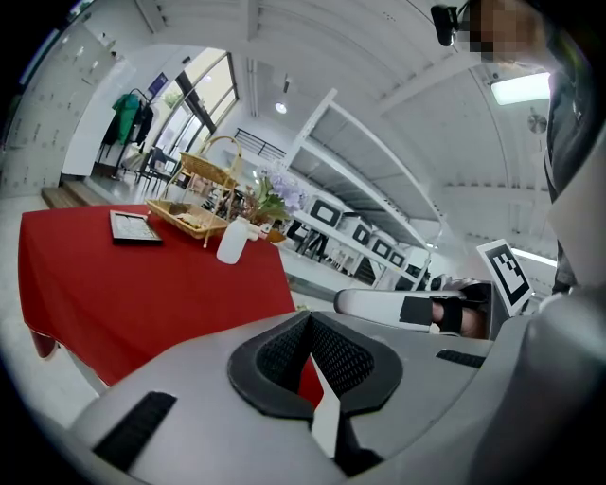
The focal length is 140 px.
**Depth check: is pixel x=244, y=344 in front of pixel x=424, y=168 from the camera's point of view? Return a boolean.**
true

**How far is pixel x=374, y=211 from where the picture was taken in mm?**
1350 mm

**Is pixel x=178, y=210 more distant from the camera than 600 mm? Return a boolean.**
false

**Say how far pixel x=244, y=344 is from pixel x=226, y=342. (Unit: mm)**
11 mm

**Pixel x=280, y=118 — depth in mm?**
4872 mm

